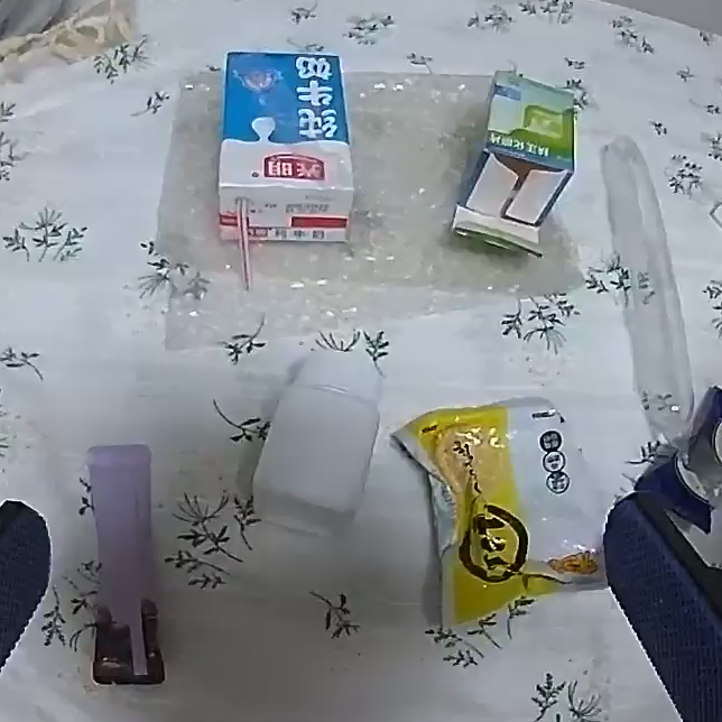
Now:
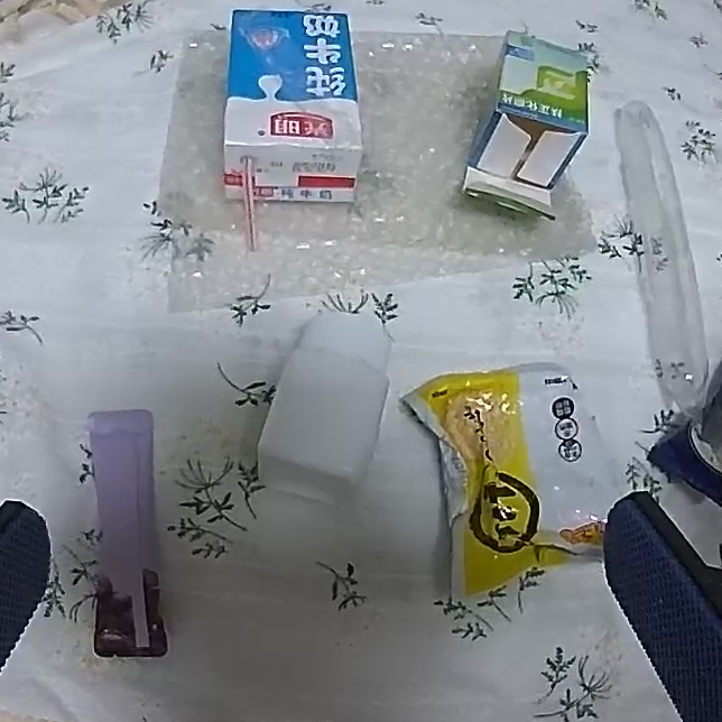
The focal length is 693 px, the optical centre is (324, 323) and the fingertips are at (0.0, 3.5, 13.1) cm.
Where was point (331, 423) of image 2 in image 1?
[324, 457]
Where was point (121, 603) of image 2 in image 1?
[120, 632]
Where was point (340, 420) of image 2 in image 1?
[332, 455]
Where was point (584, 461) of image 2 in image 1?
[572, 492]
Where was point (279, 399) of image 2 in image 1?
[274, 435]
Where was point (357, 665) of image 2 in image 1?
[350, 690]
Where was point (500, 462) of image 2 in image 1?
[489, 494]
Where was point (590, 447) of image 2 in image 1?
[577, 479]
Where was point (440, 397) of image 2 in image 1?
[429, 432]
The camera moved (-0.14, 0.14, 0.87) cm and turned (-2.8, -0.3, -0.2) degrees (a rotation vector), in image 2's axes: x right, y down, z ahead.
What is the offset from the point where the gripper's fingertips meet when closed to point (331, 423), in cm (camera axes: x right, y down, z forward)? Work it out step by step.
Same point in image 1: (324, 457)
Lens distortion: small
Without the rotation = (324, 457) rotated by (2.8, 0.3, 0.2) degrees = (327, 422)
Shift in x = 327 - 331 = -4 px, too small to triangulate
Estimated depth ≈ 25.4 cm
Right of the camera = (x - centre x) * depth / focal length = (331 - 324) * 25.4 / 693 = 0.3 cm
Down from the camera = (y - centre y) * depth / focal length = (423 - 323) * 25.4 / 693 = 3.7 cm
From the fingertips = (right, down, depth) - fingertips = (0.3, 3.7, 25.4) - (0.0, 3.5, 13.1) = (0.3, 0.2, 12.3) cm
Between the fingers? no
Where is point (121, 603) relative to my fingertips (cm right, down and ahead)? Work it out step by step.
Same point in image 1: (120, 632)
Lens distortion: too large to triangulate
Estimated depth ≈ 23.5 cm
Right of the camera ≈ -7.5 cm
Down from the camera ≈ 10.4 cm
From the fingertips = (right, down, depth) - fingertips = (-7.5, 10.4, 23.5) - (0.0, 3.5, 13.1) = (-7.5, 6.9, 10.4) cm
Between the fingers? no
